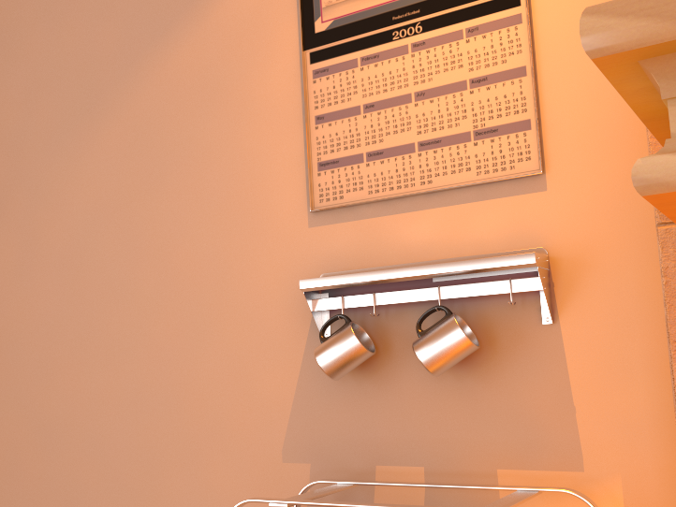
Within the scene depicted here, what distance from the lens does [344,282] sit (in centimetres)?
138

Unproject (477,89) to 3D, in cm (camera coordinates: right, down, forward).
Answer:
(22, -26, 137)

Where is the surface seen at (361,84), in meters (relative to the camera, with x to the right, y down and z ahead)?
(0.04, -0.30, 1.47)

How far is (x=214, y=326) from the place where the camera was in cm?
159

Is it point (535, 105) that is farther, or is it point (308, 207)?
point (308, 207)

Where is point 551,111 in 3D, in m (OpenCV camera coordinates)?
(0.33, -0.22, 1.31)

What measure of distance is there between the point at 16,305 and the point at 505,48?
1221mm

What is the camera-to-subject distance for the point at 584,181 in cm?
127

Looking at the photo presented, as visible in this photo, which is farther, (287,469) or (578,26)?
(287,469)

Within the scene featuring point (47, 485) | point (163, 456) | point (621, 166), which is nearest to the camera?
point (621, 166)

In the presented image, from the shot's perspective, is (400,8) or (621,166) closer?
(621,166)

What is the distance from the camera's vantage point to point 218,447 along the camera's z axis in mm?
1556

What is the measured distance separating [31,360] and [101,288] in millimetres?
268

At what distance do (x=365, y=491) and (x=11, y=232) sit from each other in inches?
41.6

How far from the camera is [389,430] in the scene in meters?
1.39

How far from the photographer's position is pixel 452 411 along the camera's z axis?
4.39 ft

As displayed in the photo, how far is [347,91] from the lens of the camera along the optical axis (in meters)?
1.49

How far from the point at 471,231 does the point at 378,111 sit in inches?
10.8

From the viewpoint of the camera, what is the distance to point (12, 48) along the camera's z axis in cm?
196

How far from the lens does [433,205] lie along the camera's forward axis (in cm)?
139

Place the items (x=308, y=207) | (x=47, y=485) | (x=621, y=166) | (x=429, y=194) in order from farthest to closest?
(x=47, y=485) → (x=308, y=207) → (x=429, y=194) → (x=621, y=166)

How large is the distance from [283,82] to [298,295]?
40cm

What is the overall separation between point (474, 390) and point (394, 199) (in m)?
0.35
